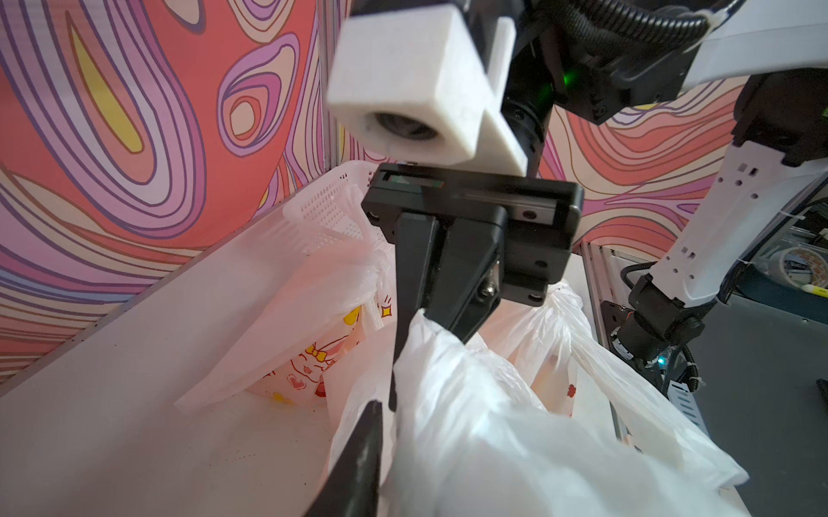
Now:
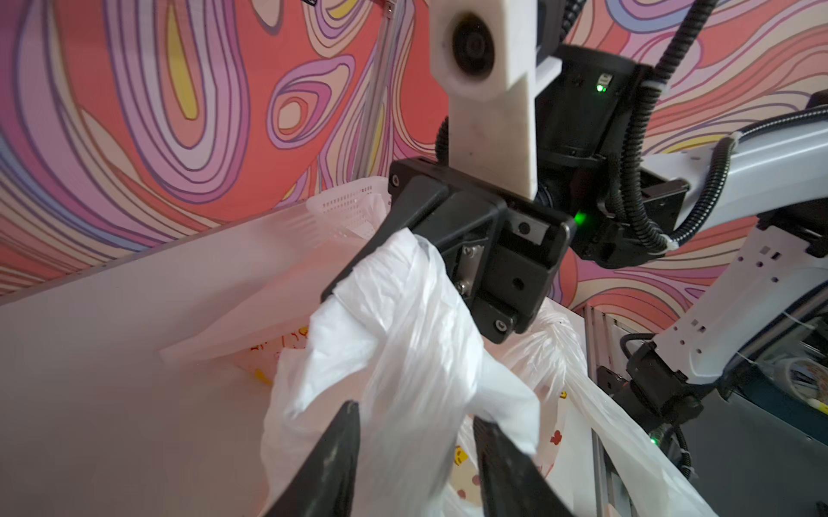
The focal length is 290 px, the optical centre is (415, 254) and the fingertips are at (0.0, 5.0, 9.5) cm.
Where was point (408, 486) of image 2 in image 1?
out of view
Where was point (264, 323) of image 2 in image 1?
[272, 352]
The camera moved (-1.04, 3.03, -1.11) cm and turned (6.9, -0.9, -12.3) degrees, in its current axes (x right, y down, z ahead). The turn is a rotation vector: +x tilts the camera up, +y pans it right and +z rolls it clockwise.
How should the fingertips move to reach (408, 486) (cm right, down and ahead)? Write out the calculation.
In image 1: out of view, so can't triangulate
Estimated depth ≈ 9.0 cm
Right of the camera ≈ -0.2 cm
Down from the camera ≈ 6.8 cm
Offset = (right, down, depth) − fingertips = (-0.2, 6.8, 9.0) − (0.0, 5.0, 9.5) = (-0.2, 1.8, -0.5) cm
Would closing now pinch that exact spot? maybe
